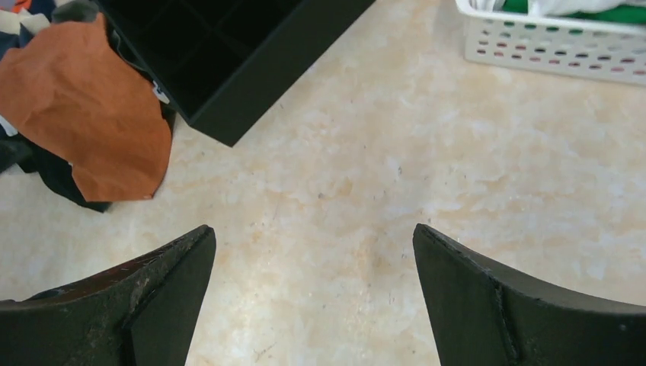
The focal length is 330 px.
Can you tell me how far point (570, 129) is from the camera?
0.287 meters

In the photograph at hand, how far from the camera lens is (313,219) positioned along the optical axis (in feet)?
1.136

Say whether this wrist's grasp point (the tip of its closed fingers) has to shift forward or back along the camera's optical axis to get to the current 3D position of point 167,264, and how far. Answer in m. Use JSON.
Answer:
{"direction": "back", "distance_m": 0.049}

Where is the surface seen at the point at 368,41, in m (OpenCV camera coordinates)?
(0.050, -0.160, 0.365)

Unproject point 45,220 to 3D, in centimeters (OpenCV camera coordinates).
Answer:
(-40.6, 5.2, 47.5)

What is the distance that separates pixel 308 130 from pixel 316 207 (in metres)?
0.087

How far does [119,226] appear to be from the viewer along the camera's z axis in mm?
428

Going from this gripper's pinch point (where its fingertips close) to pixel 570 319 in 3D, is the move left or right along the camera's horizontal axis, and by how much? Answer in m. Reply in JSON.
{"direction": "right", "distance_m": 0.047}

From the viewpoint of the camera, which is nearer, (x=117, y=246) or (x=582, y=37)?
(x=582, y=37)

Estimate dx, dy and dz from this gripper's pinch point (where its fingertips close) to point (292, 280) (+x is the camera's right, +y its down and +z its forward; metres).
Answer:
(-0.028, 0.078, 0.192)

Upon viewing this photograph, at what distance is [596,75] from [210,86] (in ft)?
1.203

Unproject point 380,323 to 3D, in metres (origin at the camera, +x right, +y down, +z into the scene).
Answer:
(0.053, 0.129, 0.307)

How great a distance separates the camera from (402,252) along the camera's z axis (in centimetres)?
31.3

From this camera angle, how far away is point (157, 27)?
1.306 feet

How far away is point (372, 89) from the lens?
1.156 feet

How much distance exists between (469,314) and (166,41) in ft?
1.409

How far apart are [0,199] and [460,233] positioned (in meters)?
0.671

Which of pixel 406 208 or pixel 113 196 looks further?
pixel 113 196

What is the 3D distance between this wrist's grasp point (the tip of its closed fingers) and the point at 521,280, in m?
0.085

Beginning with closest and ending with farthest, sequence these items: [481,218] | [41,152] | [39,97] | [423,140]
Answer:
[481,218] < [423,140] < [39,97] < [41,152]

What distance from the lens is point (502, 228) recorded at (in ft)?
0.951

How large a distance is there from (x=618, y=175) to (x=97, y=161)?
21.04 inches

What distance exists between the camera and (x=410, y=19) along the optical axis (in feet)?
1.161

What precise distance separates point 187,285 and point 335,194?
23.7cm

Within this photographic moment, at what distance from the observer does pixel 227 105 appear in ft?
1.109

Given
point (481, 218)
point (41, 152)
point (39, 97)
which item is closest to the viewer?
point (481, 218)

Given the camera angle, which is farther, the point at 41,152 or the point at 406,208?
the point at 41,152
